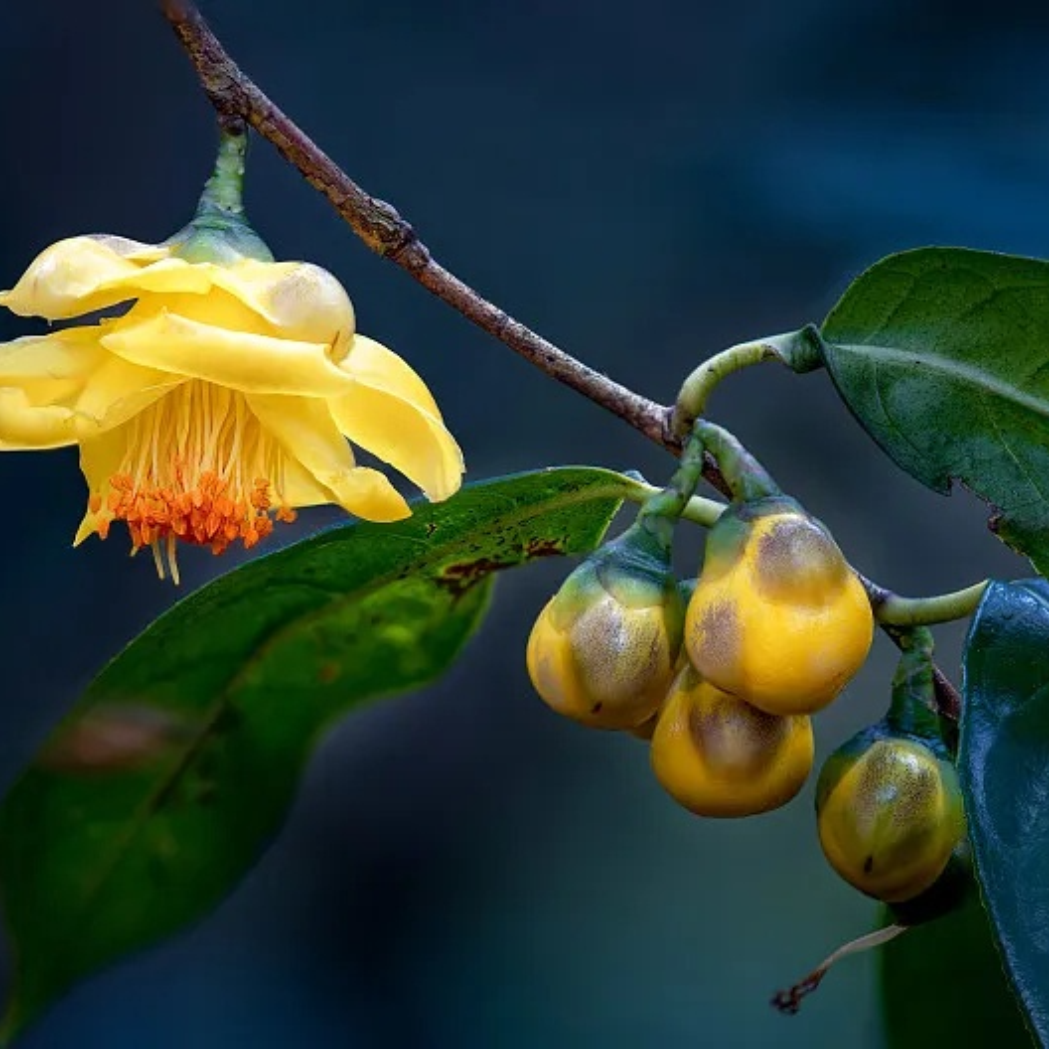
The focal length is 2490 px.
Q: Straight-line distance, the camellia flower at (197, 394) to the green flower bud at (610, 634), in cm?
A: around 5.3 centimetres
Q: Tell me the distance between the camera and the camellia flower at (197, 394). (in cm)
A: around 25.4 centimetres
Q: What distance separates point (926, 318) from the camera, in cm?
A: around 23.0 centimetres
Q: Tell me if the green flower bud at (610, 634) is beyond 40 centimetres from the camera. Return a boolean.
A: false
